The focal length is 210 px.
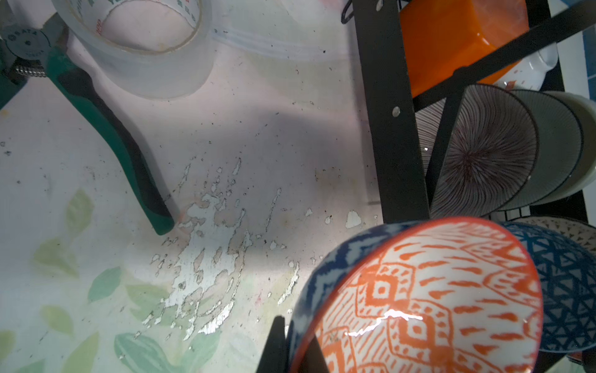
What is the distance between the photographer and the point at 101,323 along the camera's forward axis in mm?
155

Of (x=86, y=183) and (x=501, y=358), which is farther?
(x=86, y=183)

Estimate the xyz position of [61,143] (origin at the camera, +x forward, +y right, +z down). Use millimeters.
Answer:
(156, -170, -43)

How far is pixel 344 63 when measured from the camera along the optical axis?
0.25 m

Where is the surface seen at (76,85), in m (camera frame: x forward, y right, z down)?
(0.146, -0.149, -0.078)

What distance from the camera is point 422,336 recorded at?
119 millimetres

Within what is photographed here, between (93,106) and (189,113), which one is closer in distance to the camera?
(93,106)

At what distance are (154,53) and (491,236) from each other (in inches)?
8.11

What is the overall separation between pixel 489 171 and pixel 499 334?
16.0cm

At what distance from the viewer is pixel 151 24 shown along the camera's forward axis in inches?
7.13

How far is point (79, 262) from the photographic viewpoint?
154mm

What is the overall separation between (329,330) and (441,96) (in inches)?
6.78

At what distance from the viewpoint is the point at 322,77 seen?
23.5cm

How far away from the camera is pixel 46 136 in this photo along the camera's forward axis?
0.502ft

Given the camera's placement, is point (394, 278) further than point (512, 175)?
No

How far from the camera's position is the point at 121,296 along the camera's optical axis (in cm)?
16.1

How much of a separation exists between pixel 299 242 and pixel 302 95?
14.6 cm
